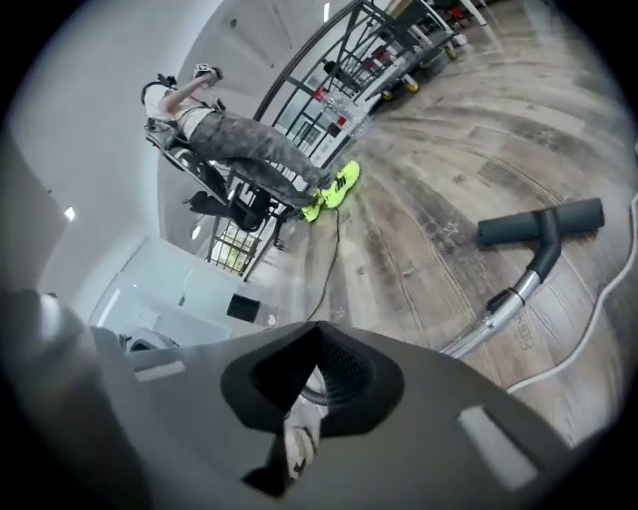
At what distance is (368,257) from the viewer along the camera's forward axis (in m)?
0.46

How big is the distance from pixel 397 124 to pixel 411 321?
1.03 m

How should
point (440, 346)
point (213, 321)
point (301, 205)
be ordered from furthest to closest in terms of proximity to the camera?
point (213, 321) → point (301, 205) → point (440, 346)

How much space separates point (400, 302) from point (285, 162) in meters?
0.85

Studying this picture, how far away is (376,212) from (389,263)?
0.22m

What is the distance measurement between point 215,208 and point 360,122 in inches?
64.89

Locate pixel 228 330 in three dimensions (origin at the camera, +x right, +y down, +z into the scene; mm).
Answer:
(-1619, 1406, 2243)

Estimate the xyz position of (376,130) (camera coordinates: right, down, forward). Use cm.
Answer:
(41.4, -88.1, 87.5)

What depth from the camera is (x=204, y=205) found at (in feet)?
4.12

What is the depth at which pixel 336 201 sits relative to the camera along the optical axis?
0.85m

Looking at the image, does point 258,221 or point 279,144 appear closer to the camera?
point 279,144

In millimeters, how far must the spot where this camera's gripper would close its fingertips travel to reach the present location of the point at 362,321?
324

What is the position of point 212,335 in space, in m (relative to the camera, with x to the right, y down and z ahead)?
(-1.804, 1.418, 2.012)

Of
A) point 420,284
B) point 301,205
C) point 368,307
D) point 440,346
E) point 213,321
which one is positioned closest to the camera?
point 440,346

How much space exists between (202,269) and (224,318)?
1.06 m

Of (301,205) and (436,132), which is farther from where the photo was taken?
(301,205)

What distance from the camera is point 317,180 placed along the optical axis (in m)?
0.84

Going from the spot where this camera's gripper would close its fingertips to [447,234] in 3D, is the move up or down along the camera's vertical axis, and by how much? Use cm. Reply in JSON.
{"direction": "up", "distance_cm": 9.0}

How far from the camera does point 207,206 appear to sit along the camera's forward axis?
1.27m

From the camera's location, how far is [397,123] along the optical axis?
2.200ft

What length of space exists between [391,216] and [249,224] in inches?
50.72

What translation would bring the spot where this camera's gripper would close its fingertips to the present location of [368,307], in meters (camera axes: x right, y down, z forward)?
(0.139, 0.099, 0.274)

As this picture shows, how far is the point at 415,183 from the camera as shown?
1.326ft

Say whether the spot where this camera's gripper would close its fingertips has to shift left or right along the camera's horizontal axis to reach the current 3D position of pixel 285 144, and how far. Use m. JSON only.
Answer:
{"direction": "left", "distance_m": 0.180}

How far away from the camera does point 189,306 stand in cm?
201.0

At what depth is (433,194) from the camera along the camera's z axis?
333 millimetres

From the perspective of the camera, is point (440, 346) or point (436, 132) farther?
point (436, 132)
